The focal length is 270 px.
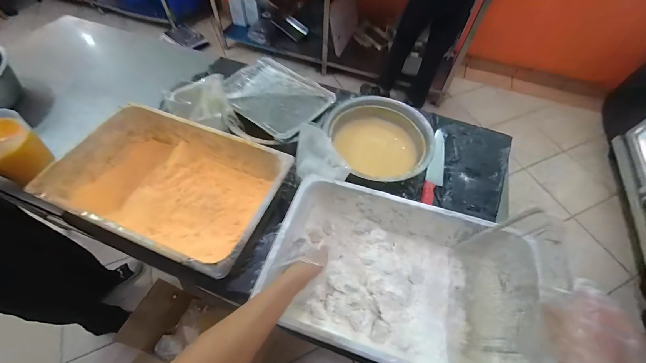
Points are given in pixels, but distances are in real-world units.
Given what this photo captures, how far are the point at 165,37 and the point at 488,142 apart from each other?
258.0 cm

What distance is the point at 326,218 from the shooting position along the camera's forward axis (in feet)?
2.412

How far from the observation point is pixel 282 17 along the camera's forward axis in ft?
7.474

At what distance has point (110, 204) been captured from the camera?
73.7 cm

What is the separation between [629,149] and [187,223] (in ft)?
8.326

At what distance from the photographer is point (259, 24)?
7.534ft

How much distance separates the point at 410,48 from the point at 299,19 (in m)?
1.010

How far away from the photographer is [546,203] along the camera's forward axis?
1.488 meters

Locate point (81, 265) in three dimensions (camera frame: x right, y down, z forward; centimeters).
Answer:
(-110.0, 38.1, 125.1)

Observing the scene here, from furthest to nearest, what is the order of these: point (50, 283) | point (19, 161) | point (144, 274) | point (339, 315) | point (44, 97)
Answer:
point (144, 274) → point (50, 283) → point (44, 97) → point (19, 161) → point (339, 315)

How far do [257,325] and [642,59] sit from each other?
2914 millimetres

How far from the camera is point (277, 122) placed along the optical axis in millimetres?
780

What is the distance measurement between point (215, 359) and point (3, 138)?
84.4cm

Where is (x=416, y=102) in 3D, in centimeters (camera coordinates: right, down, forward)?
(67.4, -56.8, 197.4)

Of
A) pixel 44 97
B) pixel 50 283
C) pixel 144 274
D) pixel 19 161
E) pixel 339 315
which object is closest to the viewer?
pixel 339 315

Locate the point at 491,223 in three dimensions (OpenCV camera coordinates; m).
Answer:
(0.359, 0.090, 0.582)

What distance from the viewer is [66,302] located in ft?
4.041

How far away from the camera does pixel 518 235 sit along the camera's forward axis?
1.769 ft

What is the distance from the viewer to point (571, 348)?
31.5cm

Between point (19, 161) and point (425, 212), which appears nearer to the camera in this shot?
point (425, 212)

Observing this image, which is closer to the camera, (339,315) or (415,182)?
(339,315)

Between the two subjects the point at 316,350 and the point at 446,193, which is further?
the point at 316,350

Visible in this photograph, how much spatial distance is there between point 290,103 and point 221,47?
2.032 meters
